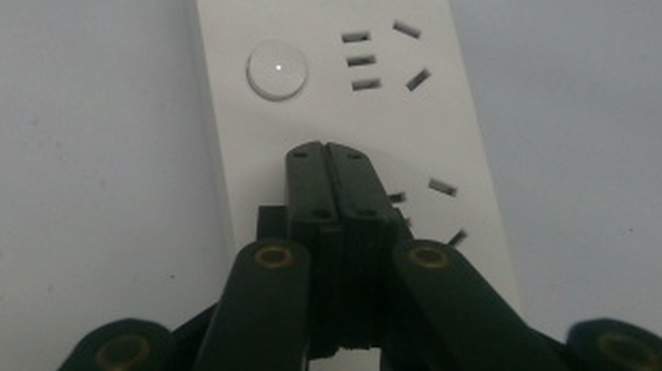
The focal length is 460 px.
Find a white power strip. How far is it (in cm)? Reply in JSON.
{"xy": [332, 66], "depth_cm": 12.3}
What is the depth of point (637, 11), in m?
0.181
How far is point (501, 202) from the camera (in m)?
0.156
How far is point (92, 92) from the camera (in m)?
0.140
